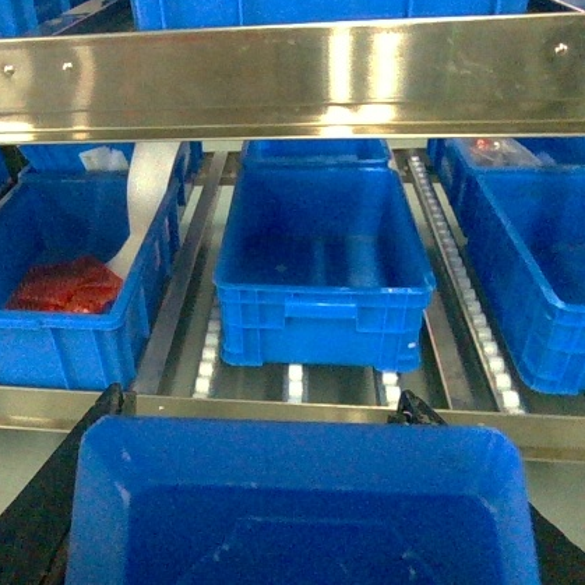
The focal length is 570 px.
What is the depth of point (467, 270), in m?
1.135
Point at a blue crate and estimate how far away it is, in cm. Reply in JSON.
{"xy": [300, 305], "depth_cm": 82.9}
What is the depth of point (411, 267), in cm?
89.9
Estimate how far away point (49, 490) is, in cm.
7.4
